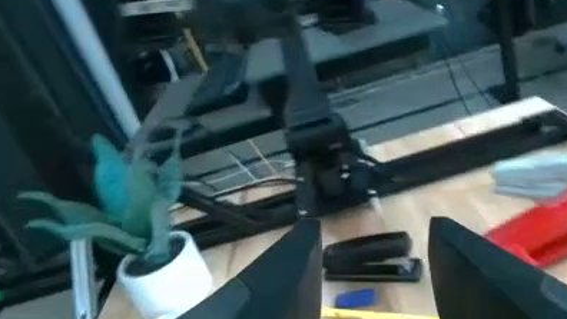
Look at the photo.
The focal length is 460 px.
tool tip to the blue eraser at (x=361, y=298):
433 millimeters.
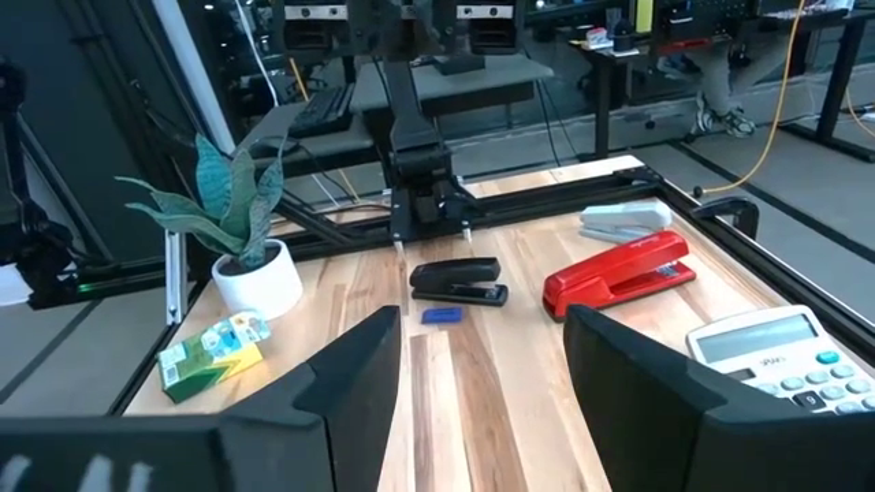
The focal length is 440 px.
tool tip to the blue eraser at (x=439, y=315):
420 millimeters.
